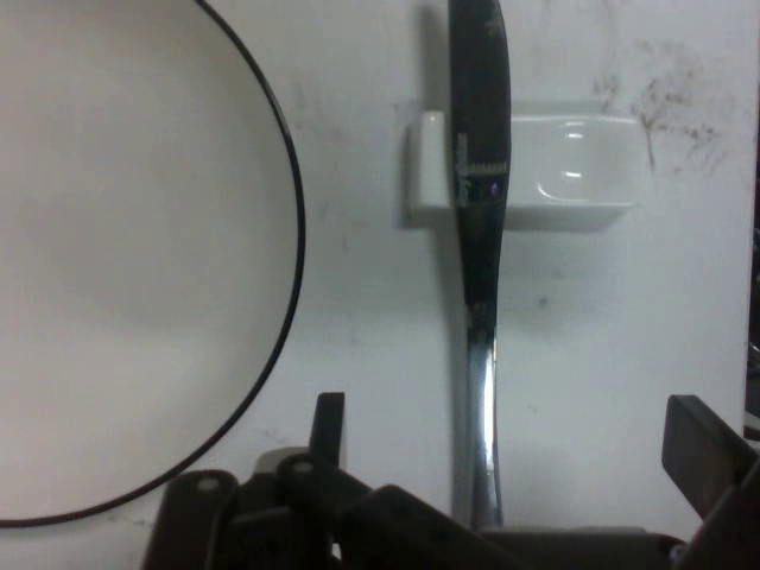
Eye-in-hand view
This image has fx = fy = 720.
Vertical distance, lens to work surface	24cm
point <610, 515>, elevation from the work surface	0cm
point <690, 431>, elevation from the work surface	9cm
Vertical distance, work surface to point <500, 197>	2cm
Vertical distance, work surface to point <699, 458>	10cm
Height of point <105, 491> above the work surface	2cm
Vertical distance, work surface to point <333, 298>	0cm
